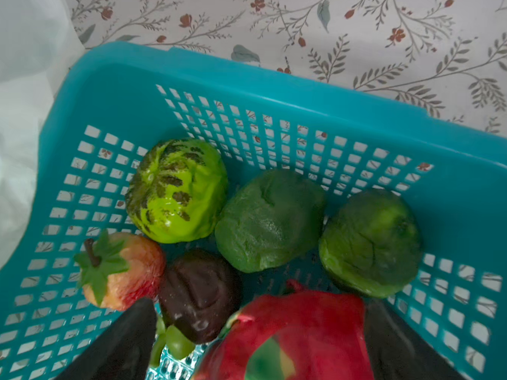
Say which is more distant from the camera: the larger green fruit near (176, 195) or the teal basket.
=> The larger green fruit, by depth.
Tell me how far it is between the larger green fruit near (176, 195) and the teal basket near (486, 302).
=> The distance is about 171 mm.
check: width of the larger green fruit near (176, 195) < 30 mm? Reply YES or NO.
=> NO
